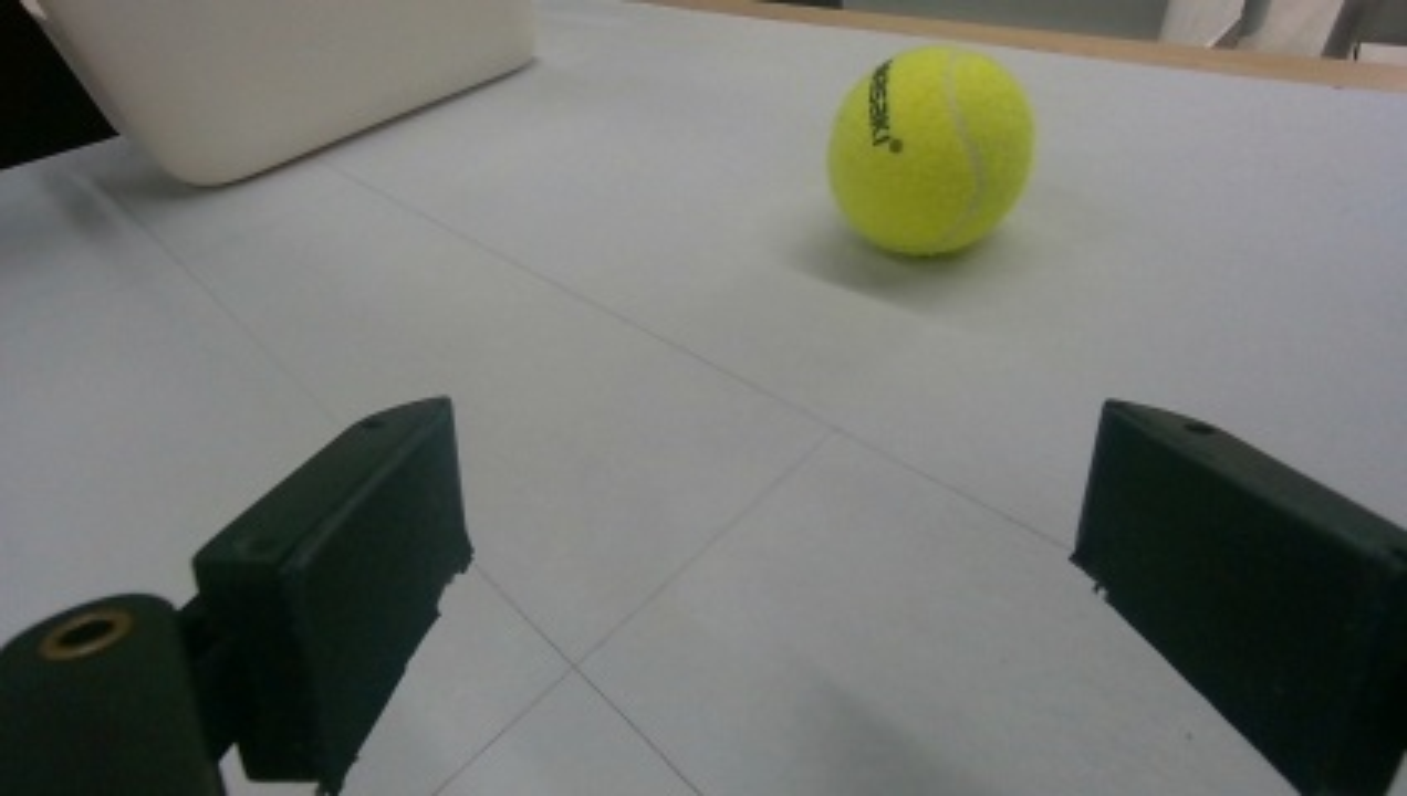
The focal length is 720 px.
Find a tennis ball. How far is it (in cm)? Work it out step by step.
Position in the image: (934, 124)
Edges: (932, 48), (932, 253)
Apparent size = 253 − 48 = 205 px
Physical size ≈ 6.3 cm
Depth = focal length × physical size ÷ apparent size = 720 × 6.3 ÷ 205 = 22.1 cm
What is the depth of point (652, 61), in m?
0.466
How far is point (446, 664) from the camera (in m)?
0.160
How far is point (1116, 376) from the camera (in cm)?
20.1
